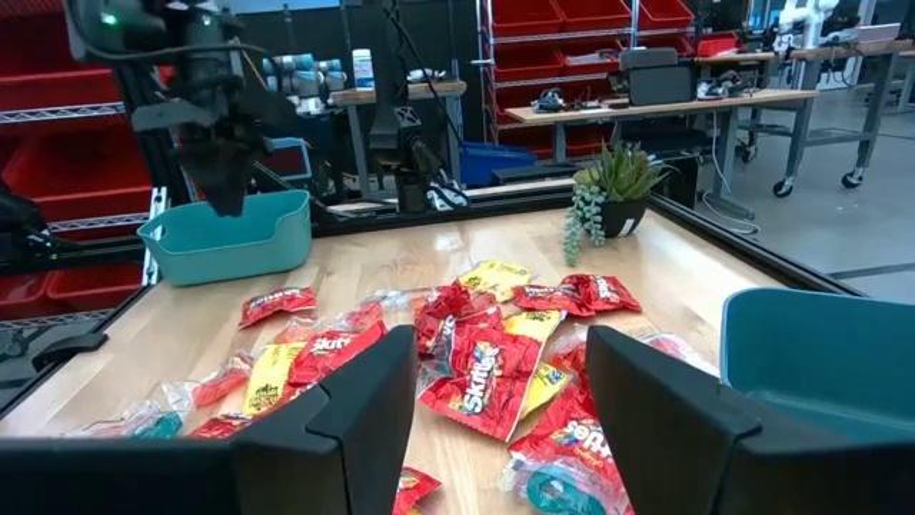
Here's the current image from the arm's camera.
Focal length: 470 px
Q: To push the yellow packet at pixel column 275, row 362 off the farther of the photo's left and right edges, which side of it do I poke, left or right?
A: Left
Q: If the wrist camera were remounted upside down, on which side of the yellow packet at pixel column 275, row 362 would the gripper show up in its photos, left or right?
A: Left
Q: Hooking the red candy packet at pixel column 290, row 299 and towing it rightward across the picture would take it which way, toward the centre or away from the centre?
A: Toward the centre
